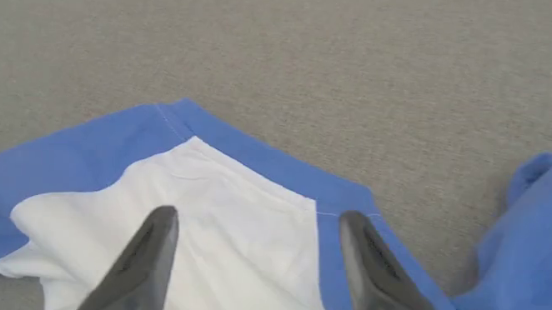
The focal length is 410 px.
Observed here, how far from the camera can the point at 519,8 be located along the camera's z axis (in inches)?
12.38

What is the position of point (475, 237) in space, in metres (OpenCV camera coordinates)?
(0.108, 0.045, 0.229)

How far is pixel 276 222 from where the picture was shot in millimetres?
242

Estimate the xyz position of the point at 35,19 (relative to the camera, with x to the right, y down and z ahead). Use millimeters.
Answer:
(-250, -141, 417)

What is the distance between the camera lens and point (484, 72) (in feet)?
0.937

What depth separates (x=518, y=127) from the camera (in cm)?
26.1

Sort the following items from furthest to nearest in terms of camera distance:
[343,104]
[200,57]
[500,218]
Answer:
[200,57], [343,104], [500,218]

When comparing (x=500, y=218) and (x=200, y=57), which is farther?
(x=200, y=57)

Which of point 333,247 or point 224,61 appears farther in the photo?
point 224,61

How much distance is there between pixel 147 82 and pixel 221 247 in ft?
0.542

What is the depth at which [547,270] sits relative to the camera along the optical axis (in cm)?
19.8

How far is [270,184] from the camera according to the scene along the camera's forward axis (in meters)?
0.256

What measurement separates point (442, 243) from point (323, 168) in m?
0.081

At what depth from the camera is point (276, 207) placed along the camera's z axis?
0.810 feet

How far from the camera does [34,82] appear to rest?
1.191 ft

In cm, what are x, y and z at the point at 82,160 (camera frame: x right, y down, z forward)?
(-13.5, 0.4, 28.0)

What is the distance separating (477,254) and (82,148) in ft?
0.844

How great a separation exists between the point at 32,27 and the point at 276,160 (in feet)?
1.053

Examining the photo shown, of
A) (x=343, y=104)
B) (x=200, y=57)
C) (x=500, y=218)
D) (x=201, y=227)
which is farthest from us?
(x=200, y=57)

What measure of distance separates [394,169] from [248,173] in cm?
9.0

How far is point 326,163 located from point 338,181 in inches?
0.77

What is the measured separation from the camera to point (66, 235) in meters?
0.246

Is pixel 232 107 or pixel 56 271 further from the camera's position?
pixel 232 107
